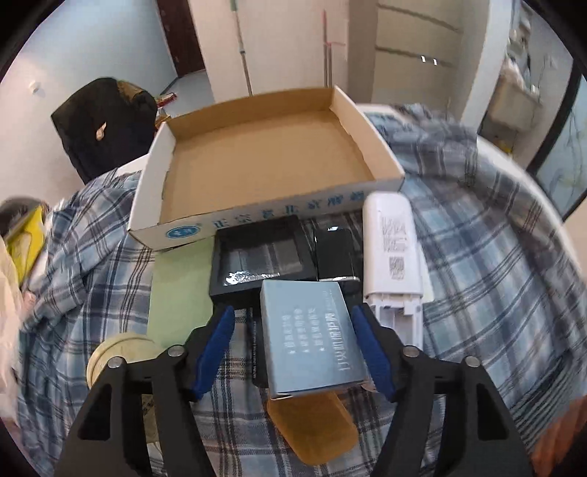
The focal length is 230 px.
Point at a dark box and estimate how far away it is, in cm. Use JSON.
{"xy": [255, 252], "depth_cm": 18.7}
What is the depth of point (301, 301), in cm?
11.3
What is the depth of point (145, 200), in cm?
18.3
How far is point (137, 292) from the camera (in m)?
0.173
